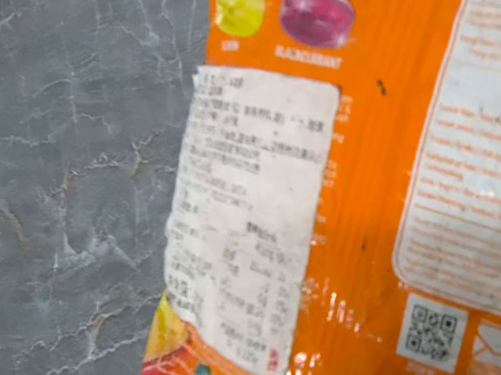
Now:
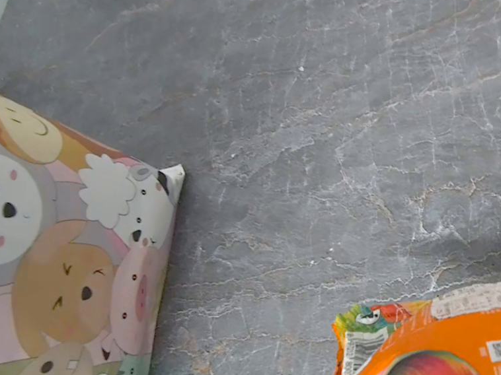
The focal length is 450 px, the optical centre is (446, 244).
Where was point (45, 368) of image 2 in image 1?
out of view
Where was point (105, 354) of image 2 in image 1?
out of view
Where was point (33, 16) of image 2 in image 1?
out of view
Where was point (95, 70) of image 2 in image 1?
out of view
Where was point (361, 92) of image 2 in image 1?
out of view
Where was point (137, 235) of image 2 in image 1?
out of view
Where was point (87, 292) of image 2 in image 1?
out of view
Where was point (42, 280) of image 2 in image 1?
out of view
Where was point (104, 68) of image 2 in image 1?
out of view
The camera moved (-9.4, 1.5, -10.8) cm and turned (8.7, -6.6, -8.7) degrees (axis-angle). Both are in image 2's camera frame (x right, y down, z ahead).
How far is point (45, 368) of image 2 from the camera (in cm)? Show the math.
Match in image 1: out of view, so can't triangulate
Depth by eye ~ 24.0 cm
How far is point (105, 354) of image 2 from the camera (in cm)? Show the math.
Match in image 1: out of view, so can't triangulate
Depth by eye ~ 27.1 cm
